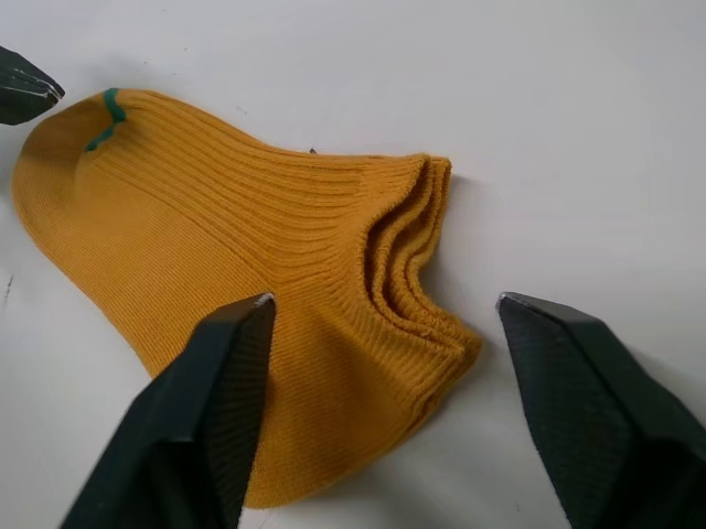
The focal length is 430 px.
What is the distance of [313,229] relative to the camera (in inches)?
5.05

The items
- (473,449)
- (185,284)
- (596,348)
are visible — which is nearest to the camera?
(596,348)

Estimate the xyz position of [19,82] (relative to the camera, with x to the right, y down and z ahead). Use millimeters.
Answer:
(-123, -66, 156)

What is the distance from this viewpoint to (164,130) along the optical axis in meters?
0.175

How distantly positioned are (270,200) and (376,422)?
0.258 feet

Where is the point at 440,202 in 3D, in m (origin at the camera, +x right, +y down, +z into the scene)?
(0.024, -0.016, 0.117)

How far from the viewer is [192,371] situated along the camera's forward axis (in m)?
0.066

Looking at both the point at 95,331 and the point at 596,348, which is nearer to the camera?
the point at 596,348

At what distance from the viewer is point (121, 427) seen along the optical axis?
6.2 centimetres

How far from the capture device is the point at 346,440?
101 millimetres

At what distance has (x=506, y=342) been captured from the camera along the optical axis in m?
0.099

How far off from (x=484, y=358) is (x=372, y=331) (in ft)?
0.088

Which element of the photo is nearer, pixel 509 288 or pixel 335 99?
pixel 509 288

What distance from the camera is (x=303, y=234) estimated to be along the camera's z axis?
5.08 inches

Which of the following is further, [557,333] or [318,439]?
[318,439]

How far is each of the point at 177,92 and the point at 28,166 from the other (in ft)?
0.251

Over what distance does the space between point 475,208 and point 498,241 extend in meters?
0.011

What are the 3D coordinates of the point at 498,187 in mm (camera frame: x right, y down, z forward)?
(39, -20, 116)

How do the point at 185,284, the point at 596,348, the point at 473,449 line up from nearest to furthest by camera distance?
the point at 596,348 → the point at 473,449 → the point at 185,284

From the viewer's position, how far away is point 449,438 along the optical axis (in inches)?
3.75

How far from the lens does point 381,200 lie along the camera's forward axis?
0.386ft

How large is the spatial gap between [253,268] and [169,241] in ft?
0.140

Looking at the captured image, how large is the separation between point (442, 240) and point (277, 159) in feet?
0.223
